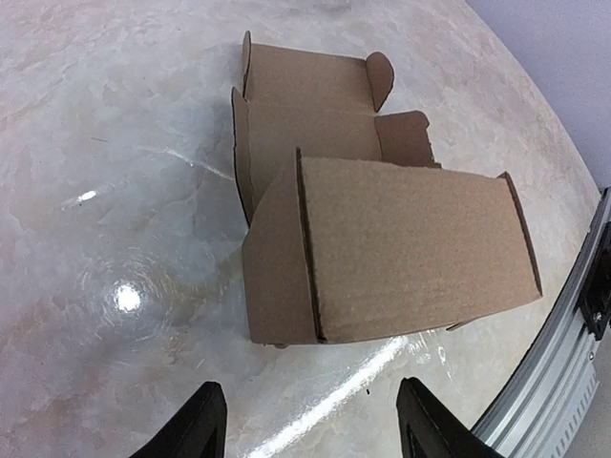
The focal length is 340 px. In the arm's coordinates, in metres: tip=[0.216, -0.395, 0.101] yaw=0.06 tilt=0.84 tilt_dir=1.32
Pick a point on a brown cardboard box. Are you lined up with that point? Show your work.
Brown cardboard box: pixel (364, 250)
Spot straight below the gripper: (256, 371)
Gap right in the image ≈ 0.015 m
Gap up in the image ≈ 0.044 m
Image right, in the arm's axes = (cos(yaw), sin(yaw)) = (cos(0.06), sin(0.06)) = (0.998, 0.060)
Image up, in the arm's axes = (-sin(yaw), cos(yaw)) = (-0.060, 0.998)
Move = gap right · image right + gap up · image up = 0.015 · (0.998, 0.060) + 0.044 · (-0.060, 0.998) = (0.012, 0.045) m
New position = tip + move = (0.216, -0.395) + (0.012, 0.045) = (0.228, -0.350) m
Distance to move = √(0.012² + 0.045²) = 0.047 m
Lined up (within 0.02 m)? 0.047 ≥ 0.02, so no
